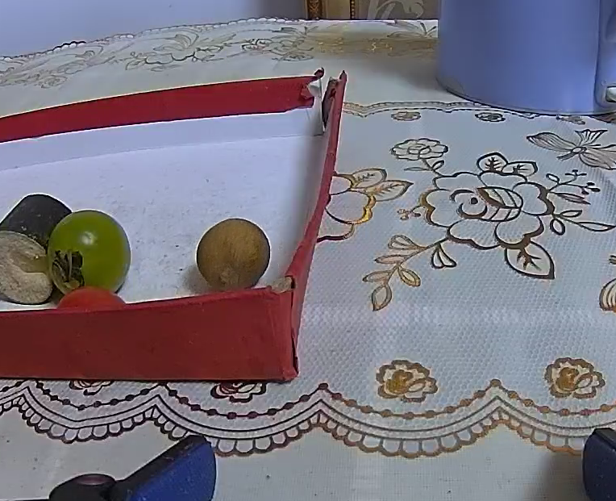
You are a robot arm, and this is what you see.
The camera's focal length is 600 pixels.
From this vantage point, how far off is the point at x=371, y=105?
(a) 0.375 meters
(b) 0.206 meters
a

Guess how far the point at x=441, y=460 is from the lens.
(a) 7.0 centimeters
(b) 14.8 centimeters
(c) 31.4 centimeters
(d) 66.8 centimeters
b

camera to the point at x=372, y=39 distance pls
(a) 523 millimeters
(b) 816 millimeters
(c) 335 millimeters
a

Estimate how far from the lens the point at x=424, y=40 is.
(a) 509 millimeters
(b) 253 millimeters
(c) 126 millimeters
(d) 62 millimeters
a

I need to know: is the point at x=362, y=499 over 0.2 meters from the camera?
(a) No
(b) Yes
a

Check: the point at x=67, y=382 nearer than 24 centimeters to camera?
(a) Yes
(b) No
a

